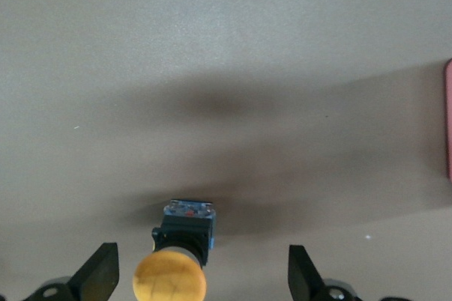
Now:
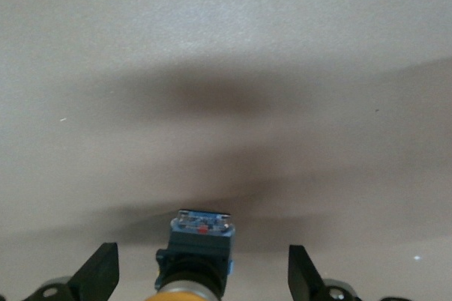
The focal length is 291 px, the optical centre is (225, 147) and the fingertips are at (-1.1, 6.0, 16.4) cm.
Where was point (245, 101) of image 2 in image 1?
[223, 111]
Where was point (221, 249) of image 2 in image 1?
[204, 228]
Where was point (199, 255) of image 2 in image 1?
[186, 232]
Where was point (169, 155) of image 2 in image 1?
[162, 154]
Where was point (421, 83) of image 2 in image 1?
[360, 95]
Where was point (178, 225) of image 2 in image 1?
[169, 210]
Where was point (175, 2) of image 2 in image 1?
[165, 35]
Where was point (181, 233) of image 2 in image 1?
[172, 216]
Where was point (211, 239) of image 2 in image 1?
[196, 220]
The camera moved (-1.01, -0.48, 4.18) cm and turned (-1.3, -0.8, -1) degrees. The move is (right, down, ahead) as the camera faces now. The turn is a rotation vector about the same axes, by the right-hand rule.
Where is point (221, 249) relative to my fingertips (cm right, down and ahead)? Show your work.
Same point in image 1: (204, 228)
Lens distortion: small
With the camera's turn undone = (204, 228) rotated by (1.3, 0.8, 1) degrees = (207, 221)
Disparity in y = 221 − 249 = -28 px
Pixels from centre = 221 − 147 = 74 px
Depth = (focal length × move down − pixels from centre × move ahead) ÷ disparity = (291 × (-0.48) − 74 × 4.18) ÷ (-28) = (-139.68 − 309.32) ÷ (-28) = -449 ÷ (-28) = 16.0 cm
Right of the camera = (x − centre x) × depth ÷ focal length = (221 − 225) × 16.0 ÷ 291 = -0.2 cm
Down from the camera = (y − centre y) × depth ÷ focal length = (249 − 147) × 16.0 ÷ 291 = 5.6 cm
Offset = (right, down, depth) − fingertips = (-0.2, 5.6, 16.0) − (-1.1, 6.0, 16.4) = (0.9, -0.4, -0.4) cm
Is that point where the fingertips would close? yes
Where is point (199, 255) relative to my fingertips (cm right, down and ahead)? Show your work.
Same point in image 1: (186, 232)
Lens distortion: small
With the camera's turn undone = (186, 232) rotated by (1.3, 0.8, 1) degrees = (189, 224)
Disparity in y = 224 − 255 = -31 px
Pixels from centre = 224 − 147 = 77 px
Depth = (focal length × move down − pixels from centre × move ahead) ÷ disparity = (291 × (-0.48) − 77 × 4.18) ÷ (-31) = (-139.68 − 321.86) ÷ (-31) = -461.54 ÷ (-31) = 14.9 cm
Right of the camera = (x − centre x) × depth ÷ focal length = (199 − 225) × 14.9 ÷ 291 = -1.3 cm
Down from the camera = (y − centre y) × depth ÷ focal length = (255 − 147) × 14.9 ÷ 291 = 5.5 cm
Offset = (right, down, depth) − fingertips = (-1.3, 5.5, 14.9) − (-1.1, 6.0, 16.4) = (-0.2, -0.5, -1.5) cm
Is that point where the fingertips would close? yes
